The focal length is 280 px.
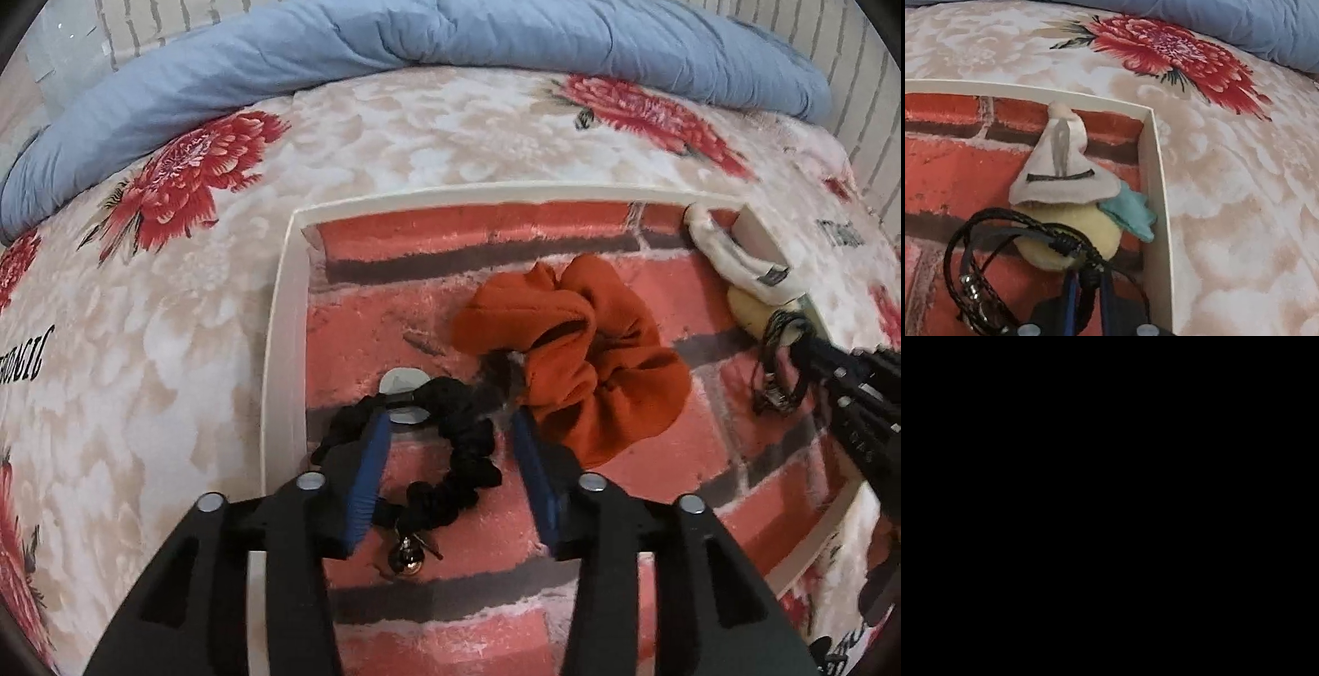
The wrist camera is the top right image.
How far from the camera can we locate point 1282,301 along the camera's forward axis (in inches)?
5.71

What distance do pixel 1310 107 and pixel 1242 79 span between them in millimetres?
168

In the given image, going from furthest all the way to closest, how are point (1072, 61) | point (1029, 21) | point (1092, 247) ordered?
point (1029, 21)
point (1072, 61)
point (1092, 247)

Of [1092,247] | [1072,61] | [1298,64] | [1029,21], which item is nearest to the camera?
[1092,247]

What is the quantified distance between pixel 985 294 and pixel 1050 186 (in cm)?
5.9

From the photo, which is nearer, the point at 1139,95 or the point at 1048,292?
the point at 1048,292

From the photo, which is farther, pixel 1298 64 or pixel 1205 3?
pixel 1298 64

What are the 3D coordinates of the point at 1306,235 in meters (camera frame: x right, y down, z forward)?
(0.164, 0.049, 0.191)

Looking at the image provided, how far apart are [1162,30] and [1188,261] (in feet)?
1.300

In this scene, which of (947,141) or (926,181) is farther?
(947,141)

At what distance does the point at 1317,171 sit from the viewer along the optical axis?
263 millimetres

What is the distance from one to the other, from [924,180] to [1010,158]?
0.061m

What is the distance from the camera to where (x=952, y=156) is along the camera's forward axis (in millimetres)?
171

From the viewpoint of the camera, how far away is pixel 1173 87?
281 millimetres

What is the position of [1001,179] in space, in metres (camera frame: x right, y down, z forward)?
(-0.069, 0.006, 0.168)

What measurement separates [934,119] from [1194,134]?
8.27 inches

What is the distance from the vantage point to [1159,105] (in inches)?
9.60

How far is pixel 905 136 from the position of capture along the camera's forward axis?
173 mm

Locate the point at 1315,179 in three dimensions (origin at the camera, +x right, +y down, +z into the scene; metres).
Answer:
(0.222, 0.004, 0.250)

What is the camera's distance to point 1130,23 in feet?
1.386

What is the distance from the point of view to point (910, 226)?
0.131m

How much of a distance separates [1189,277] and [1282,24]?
0.537 meters

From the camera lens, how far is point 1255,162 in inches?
9.11
